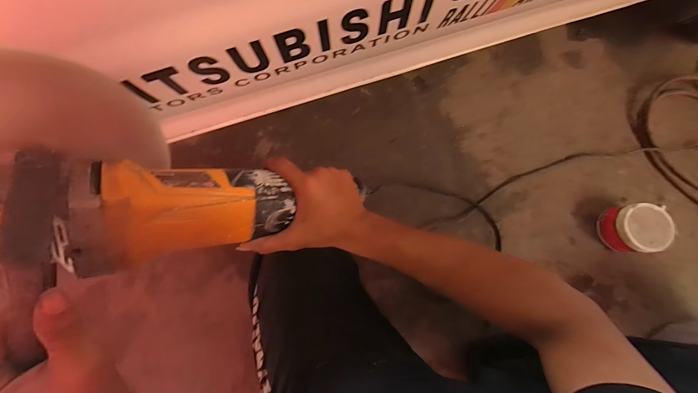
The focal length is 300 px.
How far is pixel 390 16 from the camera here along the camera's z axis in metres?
0.338

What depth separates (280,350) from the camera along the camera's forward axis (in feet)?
1.342

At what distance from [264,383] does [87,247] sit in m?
0.297

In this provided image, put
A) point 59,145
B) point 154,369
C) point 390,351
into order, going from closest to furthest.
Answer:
point 59,145 < point 390,351 < point 154,369

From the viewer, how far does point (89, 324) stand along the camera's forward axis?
72.5 centimetres

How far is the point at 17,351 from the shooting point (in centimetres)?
21.0

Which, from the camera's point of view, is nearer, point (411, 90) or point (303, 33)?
point (303, 33)

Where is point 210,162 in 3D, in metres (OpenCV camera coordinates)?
(-0.376, -0.091, 0.820)

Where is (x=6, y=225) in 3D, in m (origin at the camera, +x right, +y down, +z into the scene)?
(-0.204, 0.017, 0.180)

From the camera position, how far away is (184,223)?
28.2 cm

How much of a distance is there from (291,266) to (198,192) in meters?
0.194

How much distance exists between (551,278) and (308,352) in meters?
0.301

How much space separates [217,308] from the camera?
748mm

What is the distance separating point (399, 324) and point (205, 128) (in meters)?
0.623

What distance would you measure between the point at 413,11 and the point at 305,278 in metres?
0.364

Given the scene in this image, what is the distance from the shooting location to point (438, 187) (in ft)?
2.597

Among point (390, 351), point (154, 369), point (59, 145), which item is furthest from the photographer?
point (154, 369)

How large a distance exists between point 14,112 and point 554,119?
94.3 centimetres

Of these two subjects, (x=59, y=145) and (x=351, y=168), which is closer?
(x=59, y=145)

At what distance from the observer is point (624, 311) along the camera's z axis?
743 mm

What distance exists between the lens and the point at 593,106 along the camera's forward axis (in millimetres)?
742

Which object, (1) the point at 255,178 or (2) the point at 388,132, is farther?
(2) the point at 388,132

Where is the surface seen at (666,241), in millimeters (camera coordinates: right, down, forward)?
(663, 94, 633)
